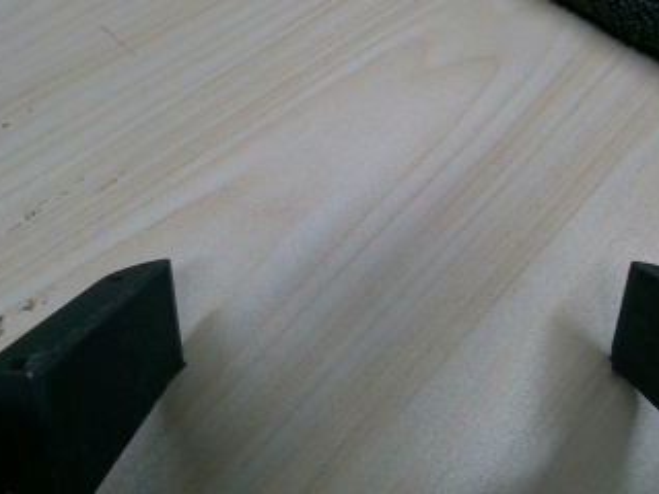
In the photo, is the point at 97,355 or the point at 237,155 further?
the point at 237,155

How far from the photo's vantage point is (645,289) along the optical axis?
71 mm

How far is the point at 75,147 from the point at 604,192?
0.473 ft

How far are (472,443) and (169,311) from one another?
65 millimetres

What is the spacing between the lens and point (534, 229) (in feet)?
0.357

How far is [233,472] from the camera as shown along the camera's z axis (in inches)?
3.50

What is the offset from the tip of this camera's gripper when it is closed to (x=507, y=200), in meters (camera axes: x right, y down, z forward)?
(0.030, -0.020, 0.000)

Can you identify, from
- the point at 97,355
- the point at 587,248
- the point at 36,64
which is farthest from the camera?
the point at 36,64

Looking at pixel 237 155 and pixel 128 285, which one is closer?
pixel 128 285

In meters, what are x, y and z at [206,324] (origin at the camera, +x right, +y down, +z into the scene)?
(-0.028, 0.017, 0.103)

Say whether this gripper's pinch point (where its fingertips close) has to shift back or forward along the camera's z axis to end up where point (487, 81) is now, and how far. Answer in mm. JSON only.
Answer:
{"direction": "forward", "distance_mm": 19}

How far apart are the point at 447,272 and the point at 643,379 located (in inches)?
1.73

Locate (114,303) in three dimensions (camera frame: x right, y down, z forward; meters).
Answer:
(-0.033, 0.009, 0.070)

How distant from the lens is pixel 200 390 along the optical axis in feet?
0.316

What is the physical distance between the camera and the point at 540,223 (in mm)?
110

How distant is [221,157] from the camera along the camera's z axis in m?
0.124

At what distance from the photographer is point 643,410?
8.9cm

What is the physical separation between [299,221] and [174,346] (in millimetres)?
43

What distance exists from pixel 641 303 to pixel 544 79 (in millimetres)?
86

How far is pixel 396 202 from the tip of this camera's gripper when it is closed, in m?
0.019

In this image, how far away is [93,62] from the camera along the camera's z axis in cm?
14.3

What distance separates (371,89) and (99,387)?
0.105 meters

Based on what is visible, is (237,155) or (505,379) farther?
(237,155)

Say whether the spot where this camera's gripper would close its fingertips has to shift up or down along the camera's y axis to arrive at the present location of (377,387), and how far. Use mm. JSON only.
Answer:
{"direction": "down", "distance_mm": 22}

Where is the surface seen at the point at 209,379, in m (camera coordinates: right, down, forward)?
(-0.026, 0.028, 0.097)

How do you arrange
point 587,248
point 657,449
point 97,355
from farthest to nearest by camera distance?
point 587,248
point 657,449
point 97,355

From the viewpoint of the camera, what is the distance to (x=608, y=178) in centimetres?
11.5
